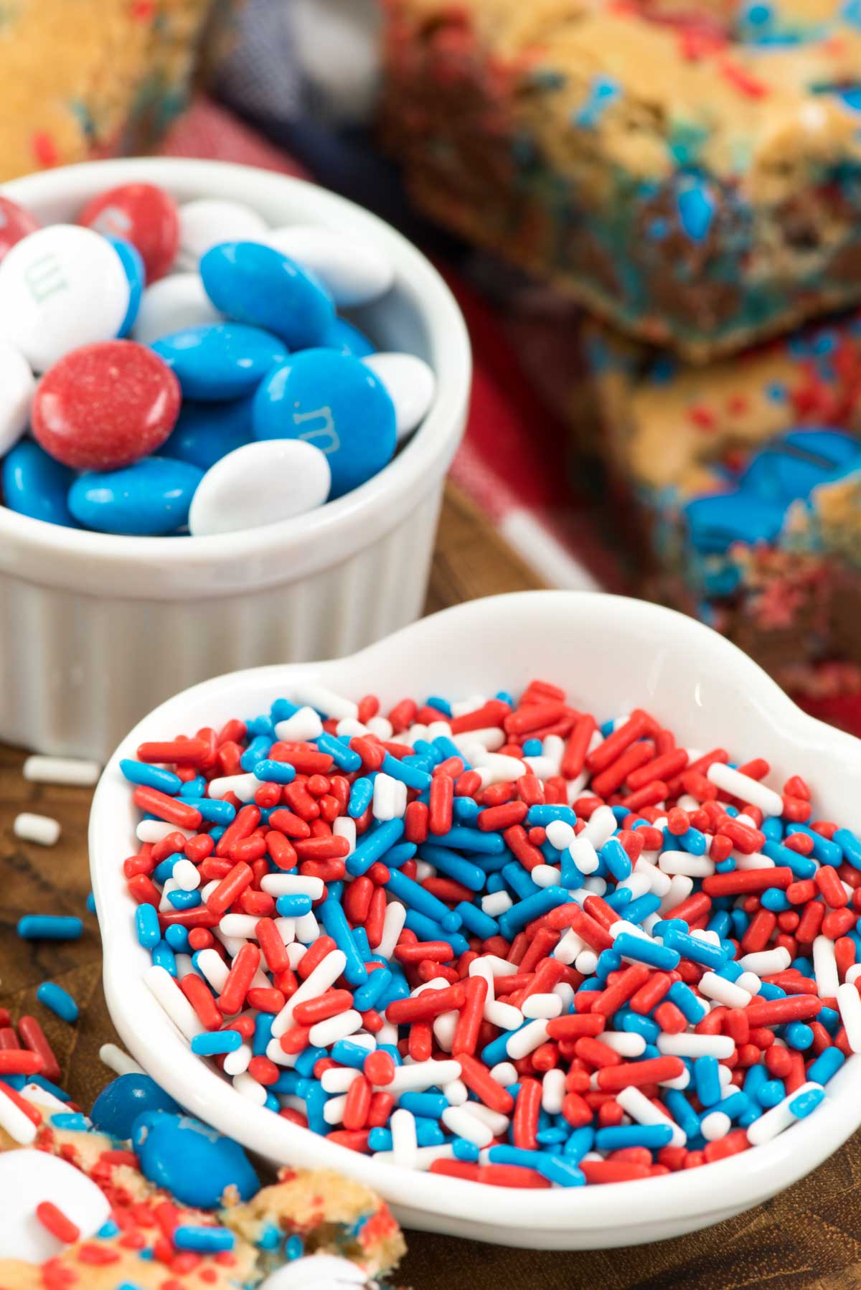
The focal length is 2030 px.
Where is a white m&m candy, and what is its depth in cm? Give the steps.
Pixel: (260, 486)
Endpoints: (189, 514), (327, 460)
Span in the image = sqrt((327 - 189)^2 + (514 - 460)^2) = 148 px
Real span ≈ 1.3 cm
Depth = focal length * real span / span in the image = 2030 * 1.3 / 148 = 17.8 cm
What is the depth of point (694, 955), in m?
0.161
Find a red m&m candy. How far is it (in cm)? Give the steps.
Pixel: (105, 405)
Endpoints: (34, 432), (176, 379)
Span in the image = sqrt((176 - 34)^2 + (432 - 379)^2) = 152 px
Real span ≈ 1.3 cm
Depth = focal length * real span / span in the image = 2030 * 1.3 / 152 = 17.4 cm
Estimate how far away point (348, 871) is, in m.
0.167
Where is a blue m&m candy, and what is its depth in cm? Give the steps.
Pixel: (329, 413)
Endpoints: (274, 370), (390, 459)
Span in the image = sqrt((390 - 274)^2 + (459 - 370)^2) = 146 px
Real span ≈ 1.3 cm
Depth = focal length * real span / span in the image = 2030 * 1.3 / 146 = 18.1 cm
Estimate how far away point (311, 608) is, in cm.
19.0
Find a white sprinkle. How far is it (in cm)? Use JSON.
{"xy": [310, 989], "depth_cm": 15.8}
